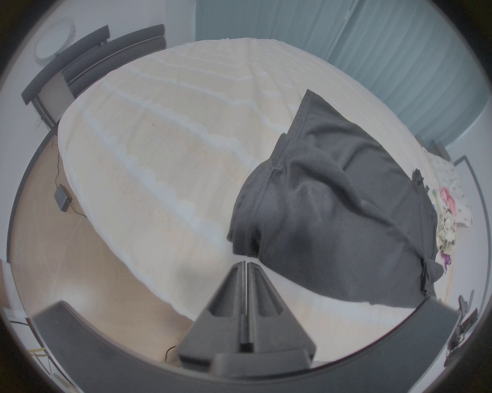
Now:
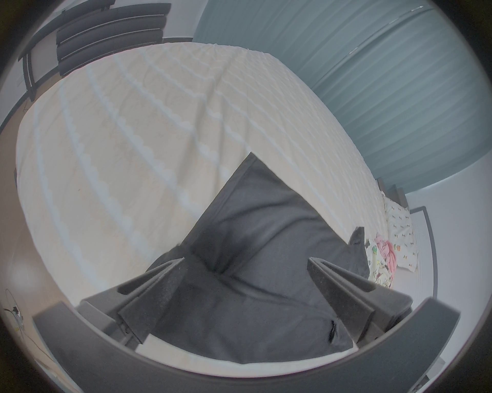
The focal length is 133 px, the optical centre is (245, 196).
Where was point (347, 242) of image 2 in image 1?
[411, 179]
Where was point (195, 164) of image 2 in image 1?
[265, 100]
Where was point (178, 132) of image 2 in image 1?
[240, 83]
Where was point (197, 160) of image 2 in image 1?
[265, 98]
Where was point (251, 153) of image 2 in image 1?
[308, 90]
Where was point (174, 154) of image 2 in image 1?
[245, 93]
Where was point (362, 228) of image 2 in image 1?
[418, 171]
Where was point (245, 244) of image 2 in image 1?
[335, 155]
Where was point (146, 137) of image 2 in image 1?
[213, 87]
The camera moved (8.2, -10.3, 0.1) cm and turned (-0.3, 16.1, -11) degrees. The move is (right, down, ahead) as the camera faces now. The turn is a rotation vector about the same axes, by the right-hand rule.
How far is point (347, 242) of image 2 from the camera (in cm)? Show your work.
Same point in image 1: (411, 179)
Lens distortion: too large to triangulate
Estimated depth ≈ 33.5 cm
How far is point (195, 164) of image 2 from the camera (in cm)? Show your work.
Same point in image 1: (265, 100)
Lens distortion: too large to triangulate
Estimated depth ≈ 18.6 cm
